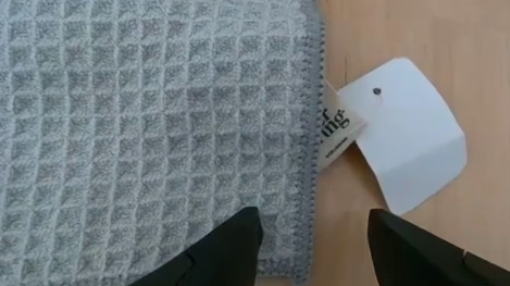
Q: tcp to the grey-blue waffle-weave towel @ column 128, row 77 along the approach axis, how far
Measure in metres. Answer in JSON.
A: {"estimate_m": 0.011}
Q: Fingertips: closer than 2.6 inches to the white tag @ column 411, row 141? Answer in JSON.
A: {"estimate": true}
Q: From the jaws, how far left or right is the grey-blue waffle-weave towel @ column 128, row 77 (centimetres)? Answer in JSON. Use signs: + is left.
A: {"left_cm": 5.6}
